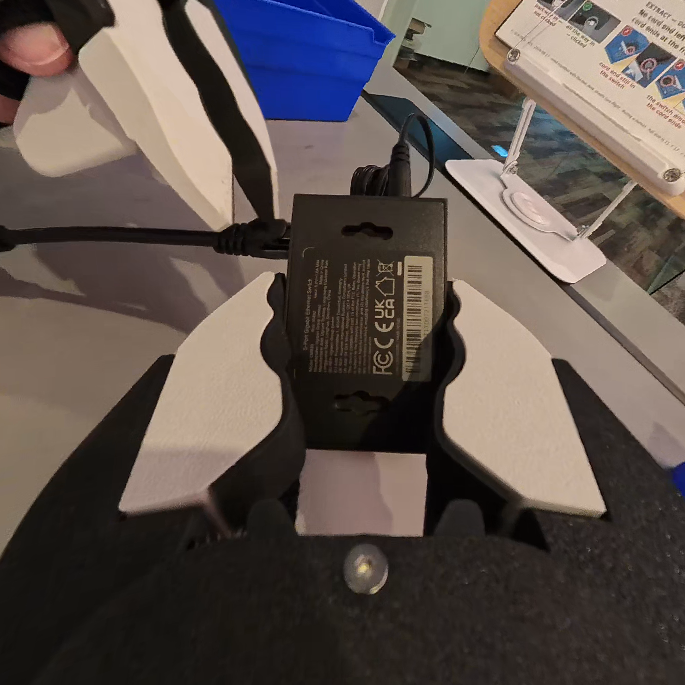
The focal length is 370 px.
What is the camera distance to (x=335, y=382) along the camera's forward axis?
116 mm

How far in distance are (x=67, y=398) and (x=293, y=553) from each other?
0.541 ft

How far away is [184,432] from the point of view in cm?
7.4

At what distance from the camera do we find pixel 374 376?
0.115m

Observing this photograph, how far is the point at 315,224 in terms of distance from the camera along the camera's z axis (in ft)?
0.402

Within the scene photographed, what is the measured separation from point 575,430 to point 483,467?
0.022m

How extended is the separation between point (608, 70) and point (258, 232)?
39.3cm

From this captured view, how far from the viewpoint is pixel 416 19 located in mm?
3030

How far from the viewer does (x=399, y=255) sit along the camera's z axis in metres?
0.119

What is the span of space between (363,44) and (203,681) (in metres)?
0.446

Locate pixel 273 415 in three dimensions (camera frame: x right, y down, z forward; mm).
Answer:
(-13, 14, 77)

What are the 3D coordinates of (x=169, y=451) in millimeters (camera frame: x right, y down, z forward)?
(-31, 19, 71)

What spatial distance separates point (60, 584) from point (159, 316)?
172 millimetres

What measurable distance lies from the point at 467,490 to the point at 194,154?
4.51 inches

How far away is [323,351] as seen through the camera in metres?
0.117

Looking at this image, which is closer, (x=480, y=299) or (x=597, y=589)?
(x=597, y=589)

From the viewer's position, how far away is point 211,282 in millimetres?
234

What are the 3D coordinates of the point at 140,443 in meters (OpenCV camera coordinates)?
(-0.036, 0.018, 0.073)

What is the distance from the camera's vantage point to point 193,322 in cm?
21.4
